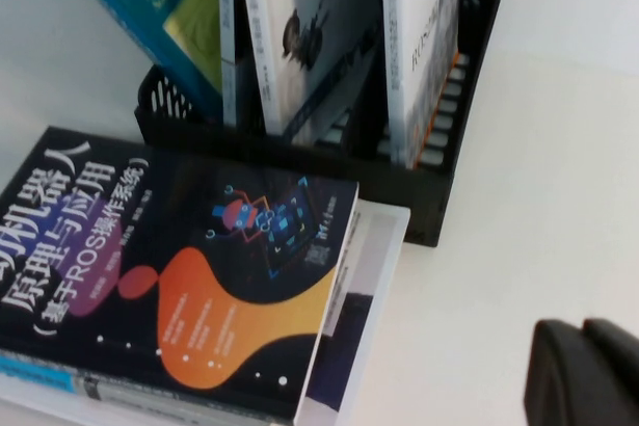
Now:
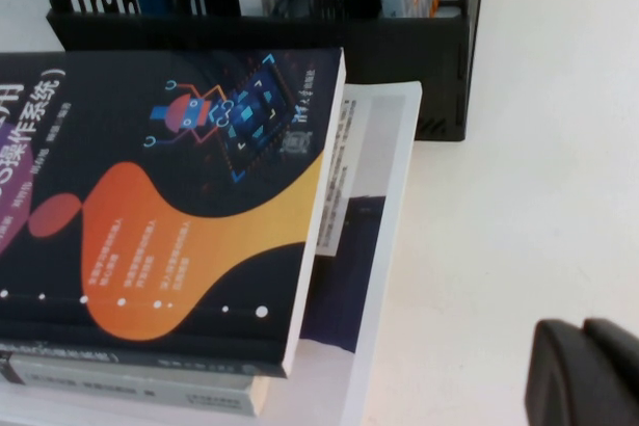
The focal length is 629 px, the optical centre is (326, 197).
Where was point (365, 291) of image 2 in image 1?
[350, 368]
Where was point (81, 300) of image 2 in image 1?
[157, 352]
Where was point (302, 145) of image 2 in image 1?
[321, 258]
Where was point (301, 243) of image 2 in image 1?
[314, 334]
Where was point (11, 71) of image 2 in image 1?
[106, 154]
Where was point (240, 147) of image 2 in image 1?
[276, 250]
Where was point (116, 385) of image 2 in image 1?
[172, 415]
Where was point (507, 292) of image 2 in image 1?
[449, 377]
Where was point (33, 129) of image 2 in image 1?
[122, 207]
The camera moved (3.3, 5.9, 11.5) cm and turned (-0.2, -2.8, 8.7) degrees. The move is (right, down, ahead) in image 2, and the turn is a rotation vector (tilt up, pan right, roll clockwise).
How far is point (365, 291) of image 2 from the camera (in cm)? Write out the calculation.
Same point in image 1: (350, 368)
Lens distortion: small
With the camera's turn undone = (350, 368) rotated by (0.2, 2.8, -8.7) degrees = (406, 358)
Parallax in y = 358 - 291 = 67 px
Pixels from centre = 358 - 197 = 161 px
Depth = (focal length · move down - pixels from centre · move ahead) / parallax = (629 · 5.9 - 161 · 11.5) / 67 = (3711.1 - 1851.5) / 67 = 1859.6 / 67 = 27.8 cm
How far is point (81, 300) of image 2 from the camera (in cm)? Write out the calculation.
Same point in image 1: (157, 352)
Lens distortion: small
With the camera's turn undone = (157, 352) rotated by (0.2, 2.8, -8.7) degrees = (214, 369)
Parallax in x = 214 - 81 = 133 px
Pixels from centre = 214 - 326 = -112 px
Depth = (focal length · move right - pixels from centre · move ahead) / parallax = (629 · 3.3 - (-112) · 11.5) / 133 = (2075.7 - (-1288)) / 133 = 3363.7 / 133 = 25.3 cm
